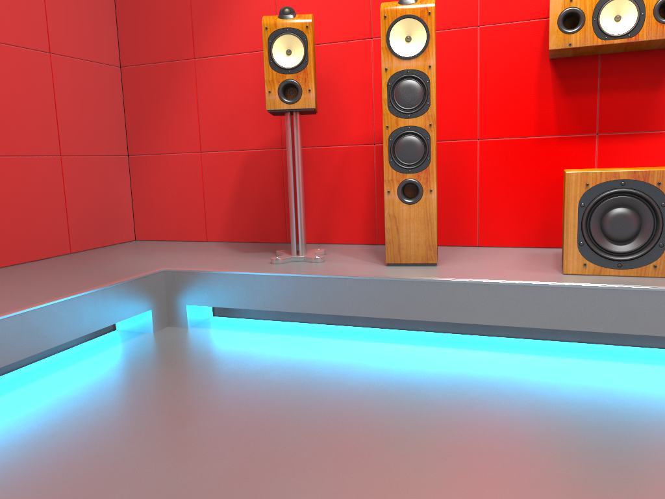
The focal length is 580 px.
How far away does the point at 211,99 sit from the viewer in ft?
10.2

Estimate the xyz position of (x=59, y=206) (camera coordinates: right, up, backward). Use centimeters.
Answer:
(-138, 22, -291)

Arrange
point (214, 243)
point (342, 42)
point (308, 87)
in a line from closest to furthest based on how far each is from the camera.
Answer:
point (308, 87), point (342, 42), point (214, 243)

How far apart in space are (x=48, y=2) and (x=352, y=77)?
1532mm

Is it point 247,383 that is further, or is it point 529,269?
point 529,269

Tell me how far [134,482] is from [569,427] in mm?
1035

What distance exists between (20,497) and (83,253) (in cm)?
194

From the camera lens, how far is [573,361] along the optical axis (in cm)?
188

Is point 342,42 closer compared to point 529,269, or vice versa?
point 529,269

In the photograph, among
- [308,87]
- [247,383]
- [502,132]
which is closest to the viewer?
[247,383]

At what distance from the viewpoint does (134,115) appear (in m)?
3.31

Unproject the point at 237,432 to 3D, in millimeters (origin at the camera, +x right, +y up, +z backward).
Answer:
(-242, -465, -1466)

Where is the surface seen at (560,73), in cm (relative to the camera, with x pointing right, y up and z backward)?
(99, 76, -249)

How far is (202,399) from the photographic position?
66.2 inches

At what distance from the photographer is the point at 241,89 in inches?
120

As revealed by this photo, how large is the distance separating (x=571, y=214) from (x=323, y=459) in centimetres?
124

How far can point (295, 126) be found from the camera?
7.96 feet

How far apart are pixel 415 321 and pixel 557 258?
642mm

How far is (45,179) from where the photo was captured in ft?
9.26

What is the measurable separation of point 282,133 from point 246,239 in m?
0.61

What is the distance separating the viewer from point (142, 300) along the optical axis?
2307mm

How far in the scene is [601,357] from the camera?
1.91m

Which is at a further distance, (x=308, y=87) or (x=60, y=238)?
(x=60, y=238)
